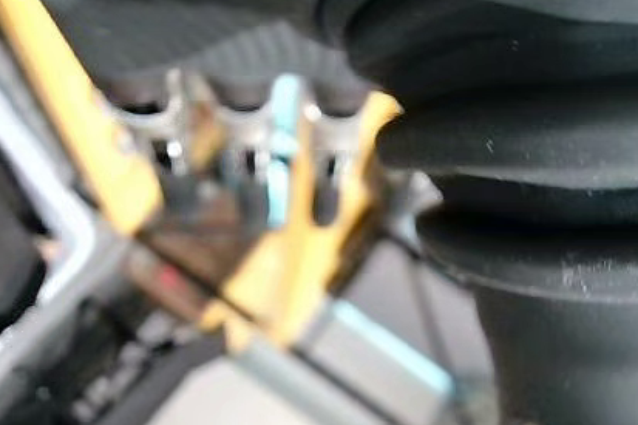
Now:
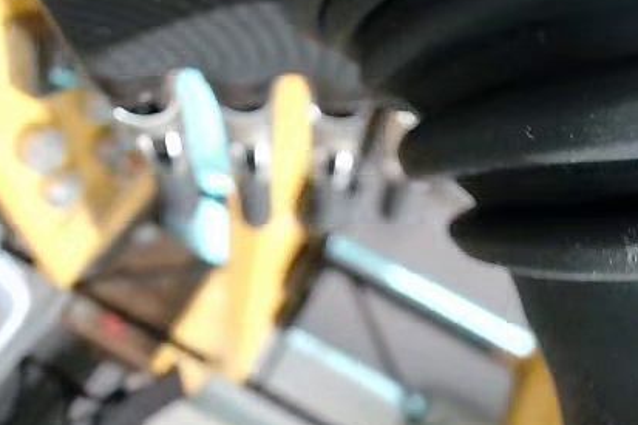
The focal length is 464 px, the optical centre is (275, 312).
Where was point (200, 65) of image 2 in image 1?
on the gripper
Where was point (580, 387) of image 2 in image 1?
on the gripper
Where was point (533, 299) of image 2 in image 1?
on the gripper
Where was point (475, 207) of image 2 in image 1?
on the gripper
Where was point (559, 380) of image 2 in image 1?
on the gripper
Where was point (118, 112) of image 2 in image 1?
on the gripper
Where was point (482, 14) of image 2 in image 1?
on the gripper
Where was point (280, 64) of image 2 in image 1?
on the gripper
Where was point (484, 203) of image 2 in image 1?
on the gripper
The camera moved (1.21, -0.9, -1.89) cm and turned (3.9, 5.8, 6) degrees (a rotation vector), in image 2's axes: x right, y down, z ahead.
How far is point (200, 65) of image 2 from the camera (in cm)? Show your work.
In image 1: it moves with the camera, so can't triangulate
Estimated depth ≈ 9.6 cm
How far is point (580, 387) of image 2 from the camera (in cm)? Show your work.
In image 1: it moves with the camera, so can't triangulate
Estimated depth ≈ 7.3 cm
